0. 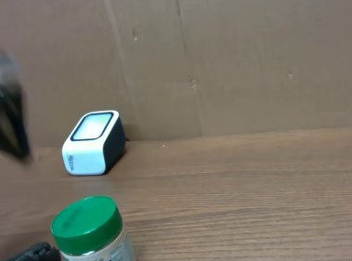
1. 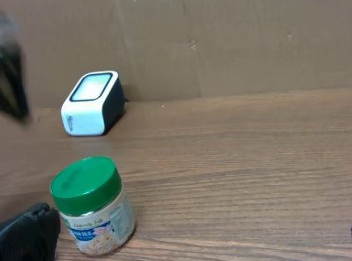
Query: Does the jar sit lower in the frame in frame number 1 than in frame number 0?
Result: no
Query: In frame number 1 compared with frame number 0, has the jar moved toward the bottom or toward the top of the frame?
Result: toward the top
